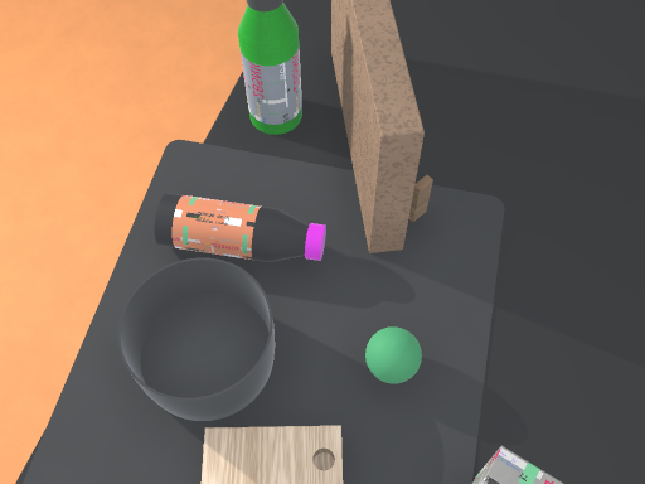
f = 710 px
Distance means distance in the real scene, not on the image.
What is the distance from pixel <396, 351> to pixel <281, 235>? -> 13.3 cm
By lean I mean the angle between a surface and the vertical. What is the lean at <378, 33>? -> 90 deg
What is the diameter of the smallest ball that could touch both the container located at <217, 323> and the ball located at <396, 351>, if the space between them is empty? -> 6.9 cm
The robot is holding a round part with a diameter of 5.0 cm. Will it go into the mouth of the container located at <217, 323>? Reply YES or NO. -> YES
